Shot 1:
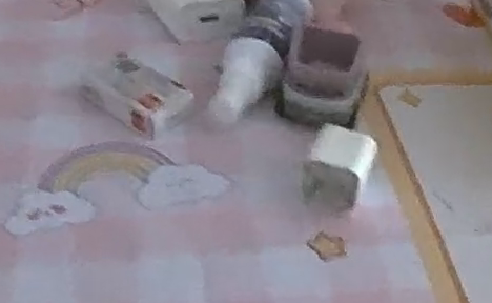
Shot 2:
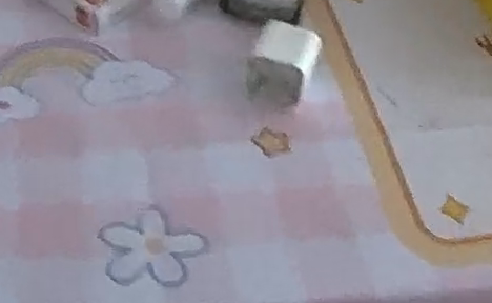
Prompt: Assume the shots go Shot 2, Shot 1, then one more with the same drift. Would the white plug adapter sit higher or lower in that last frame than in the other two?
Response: lower

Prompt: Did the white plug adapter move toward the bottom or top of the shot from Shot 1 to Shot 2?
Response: top

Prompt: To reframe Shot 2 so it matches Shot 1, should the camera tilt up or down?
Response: up

